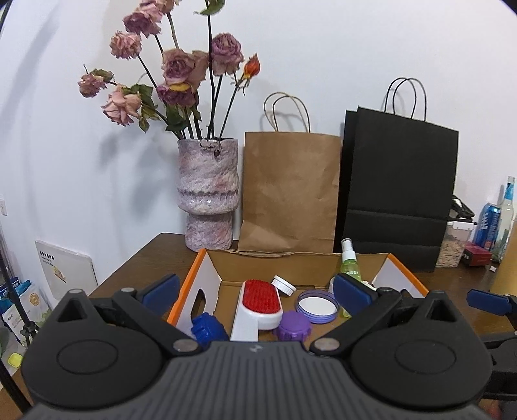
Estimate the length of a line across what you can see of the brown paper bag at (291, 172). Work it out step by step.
True span ≈ 20.6 cm
Opposite edges: (243, 170), (338, 175)
Span in pixels = √((338 - 243)² + (175 - 170)²) = 95 px
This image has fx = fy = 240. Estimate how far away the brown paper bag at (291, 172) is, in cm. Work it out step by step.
Distance = focal length × true span / span in pixels = 240 × 20.6 / 95 = 52.0 cm
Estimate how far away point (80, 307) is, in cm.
7.1
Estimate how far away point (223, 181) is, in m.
0.461
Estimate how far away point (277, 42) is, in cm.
45.3
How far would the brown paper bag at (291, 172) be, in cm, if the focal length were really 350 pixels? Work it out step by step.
Distance = focal length × true span / span in pixels = 350 × 20.6 / 95 = 75.9 cm
